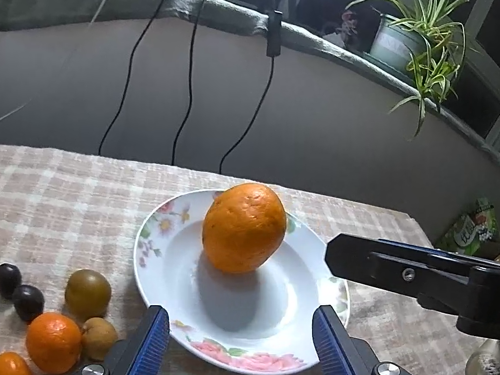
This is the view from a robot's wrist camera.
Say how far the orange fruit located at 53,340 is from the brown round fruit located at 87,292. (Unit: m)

Roughly 0.045 m

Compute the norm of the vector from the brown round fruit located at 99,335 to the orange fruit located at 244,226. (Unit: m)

Roughly 0.121 m

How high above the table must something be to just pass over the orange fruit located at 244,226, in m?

Roughly 0.077 m

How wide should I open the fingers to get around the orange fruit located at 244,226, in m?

Roughly 0.071 m

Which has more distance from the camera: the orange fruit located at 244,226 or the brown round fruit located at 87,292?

The orange fruit

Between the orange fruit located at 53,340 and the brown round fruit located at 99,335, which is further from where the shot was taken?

The brown round fruit

